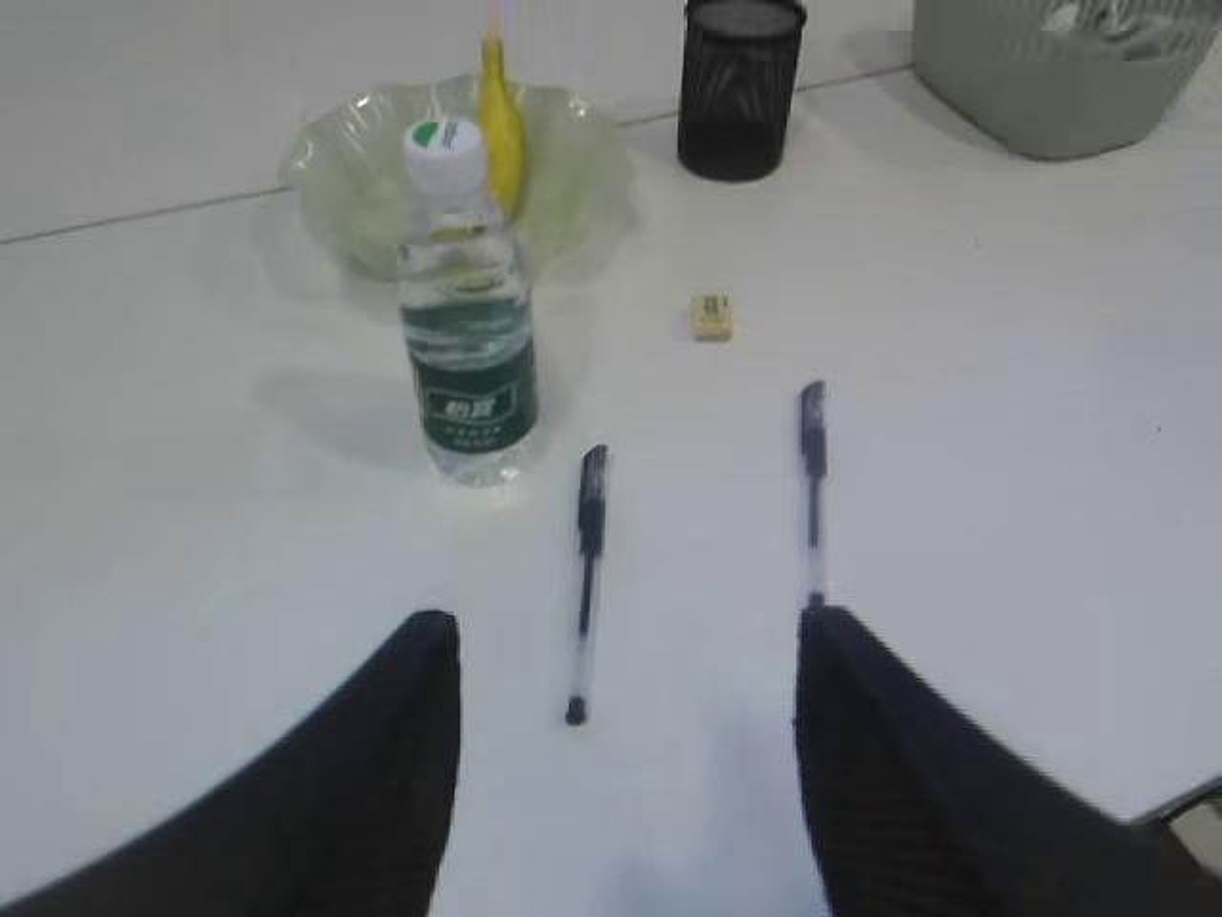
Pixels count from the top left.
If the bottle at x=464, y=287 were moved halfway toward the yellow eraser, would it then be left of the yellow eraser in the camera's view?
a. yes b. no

a

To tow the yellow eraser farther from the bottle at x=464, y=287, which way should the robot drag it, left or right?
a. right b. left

a

